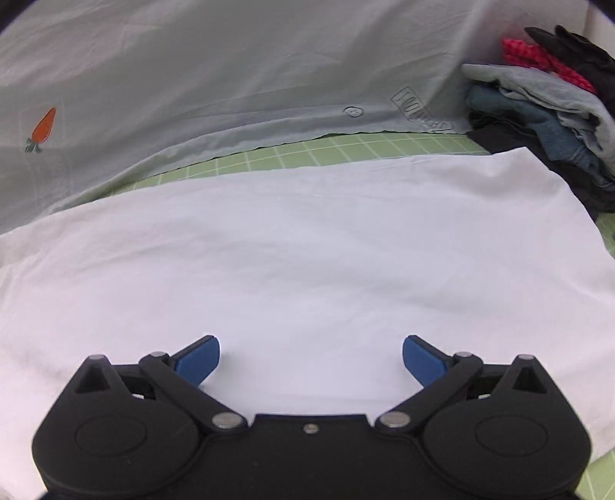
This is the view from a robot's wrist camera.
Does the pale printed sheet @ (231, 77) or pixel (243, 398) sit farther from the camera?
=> Probably the pale printed sheet @ (231, 77).
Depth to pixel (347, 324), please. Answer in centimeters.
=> Its depth is about 17 cm.
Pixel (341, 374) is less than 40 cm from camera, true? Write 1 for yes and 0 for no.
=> 1
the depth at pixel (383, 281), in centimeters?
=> The camera is 18 cm from pixel (383, 281).
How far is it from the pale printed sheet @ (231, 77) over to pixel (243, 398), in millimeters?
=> I get 365 mm.
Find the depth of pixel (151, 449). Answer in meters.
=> Its depth is about 0.04 m.
